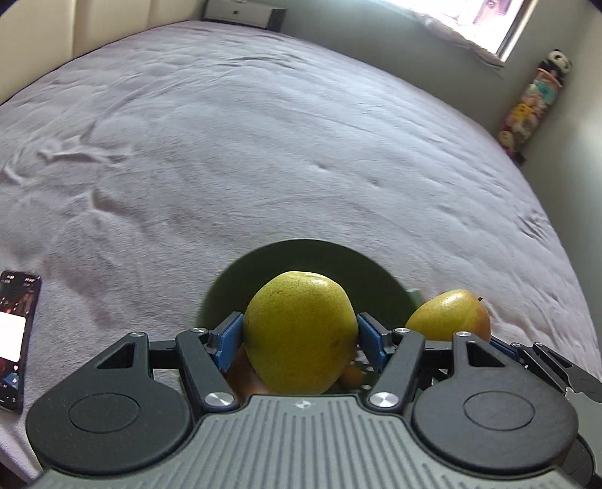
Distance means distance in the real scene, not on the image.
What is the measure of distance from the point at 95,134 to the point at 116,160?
0.108 metres

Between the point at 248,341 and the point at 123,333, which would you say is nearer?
the point at 248,341

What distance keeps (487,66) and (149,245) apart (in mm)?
2510

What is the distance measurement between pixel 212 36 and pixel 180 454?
1321mm

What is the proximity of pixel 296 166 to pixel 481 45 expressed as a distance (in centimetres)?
225.7

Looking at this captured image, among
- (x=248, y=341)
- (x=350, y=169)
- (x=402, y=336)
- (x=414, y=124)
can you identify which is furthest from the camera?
(x=414, y=124)

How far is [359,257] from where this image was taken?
0.266 meters

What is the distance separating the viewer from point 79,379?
0.054m

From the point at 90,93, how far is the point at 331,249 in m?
0.649

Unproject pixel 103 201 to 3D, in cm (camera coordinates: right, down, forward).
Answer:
(-25.5, -6.5, 29.0)

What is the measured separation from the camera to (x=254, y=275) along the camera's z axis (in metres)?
0.227

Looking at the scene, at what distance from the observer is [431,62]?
5.275ft

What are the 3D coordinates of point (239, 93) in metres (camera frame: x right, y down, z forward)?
(-0.147, -0.367, 0.564)

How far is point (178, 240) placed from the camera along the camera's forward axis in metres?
0.296

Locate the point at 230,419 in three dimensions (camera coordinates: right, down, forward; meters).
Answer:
(-0.016, 0.038, 0.054)

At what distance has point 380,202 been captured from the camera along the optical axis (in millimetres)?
453

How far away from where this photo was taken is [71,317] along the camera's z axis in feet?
0.666

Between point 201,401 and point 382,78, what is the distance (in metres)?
1.369

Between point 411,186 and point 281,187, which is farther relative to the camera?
point 411,186

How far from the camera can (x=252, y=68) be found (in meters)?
0.699

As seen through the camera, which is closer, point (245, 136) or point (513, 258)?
point (245, 136)

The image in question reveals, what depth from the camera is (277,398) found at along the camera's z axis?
63 mm

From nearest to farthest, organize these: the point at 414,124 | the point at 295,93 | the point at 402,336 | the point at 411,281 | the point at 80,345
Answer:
1. the point at 402,336
2. the point at 80,345
3. the point at 411,281
4. the point at 295,93
5. the point at 414,124
